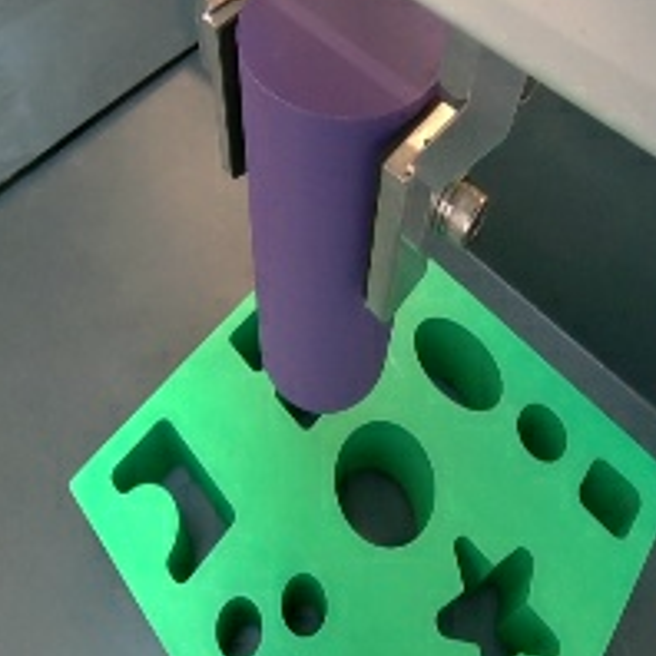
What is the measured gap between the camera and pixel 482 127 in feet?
0.347

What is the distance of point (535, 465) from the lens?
285 millimetres

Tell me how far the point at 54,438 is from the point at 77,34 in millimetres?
282

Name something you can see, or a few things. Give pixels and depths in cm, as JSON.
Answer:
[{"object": "cylinder", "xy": [313, 236], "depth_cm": 12.9}, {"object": "green block", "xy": [220, 482], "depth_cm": 26.8}]

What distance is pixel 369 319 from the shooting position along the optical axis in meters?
0.154

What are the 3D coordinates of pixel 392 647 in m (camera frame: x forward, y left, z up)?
(0.241, -0.030, -0.110)

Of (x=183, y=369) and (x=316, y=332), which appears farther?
(x=183, y=369)

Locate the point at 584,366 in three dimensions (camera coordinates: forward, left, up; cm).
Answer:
(37.1, -17.7, -2.0)

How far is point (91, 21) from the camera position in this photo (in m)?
0.449

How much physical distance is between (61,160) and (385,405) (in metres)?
0.332

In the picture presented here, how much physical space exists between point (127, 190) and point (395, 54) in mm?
360

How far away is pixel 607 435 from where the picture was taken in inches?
11.64

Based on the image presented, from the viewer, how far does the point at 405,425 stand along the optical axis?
0.290m

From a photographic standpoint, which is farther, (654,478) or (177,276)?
(177,276)

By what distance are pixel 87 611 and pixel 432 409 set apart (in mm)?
213

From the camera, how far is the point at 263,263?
0.149 meters

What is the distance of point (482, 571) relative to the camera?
27.0 centimetres

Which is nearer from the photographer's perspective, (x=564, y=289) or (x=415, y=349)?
(x=415, y=349)
